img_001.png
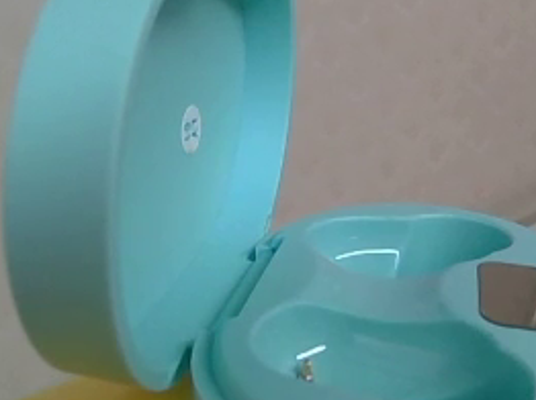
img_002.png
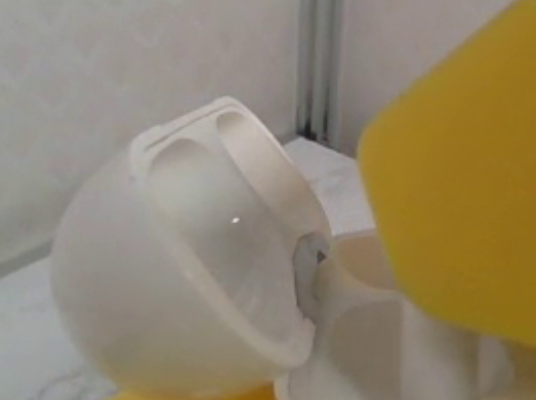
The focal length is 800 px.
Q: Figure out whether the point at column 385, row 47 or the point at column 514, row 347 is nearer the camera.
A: the point at column 514, row 347
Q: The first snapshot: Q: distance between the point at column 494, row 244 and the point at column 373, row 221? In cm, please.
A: about 1.5 centimeters
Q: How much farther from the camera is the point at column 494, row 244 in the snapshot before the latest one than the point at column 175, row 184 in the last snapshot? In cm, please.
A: 3.1 centimeters
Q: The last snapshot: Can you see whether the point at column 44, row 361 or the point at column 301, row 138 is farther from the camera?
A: the point at column 301, row 138
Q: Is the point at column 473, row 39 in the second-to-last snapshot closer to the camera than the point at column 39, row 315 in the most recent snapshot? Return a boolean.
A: false
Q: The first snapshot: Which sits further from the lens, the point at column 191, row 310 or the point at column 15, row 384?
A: the point at column 15, row 384
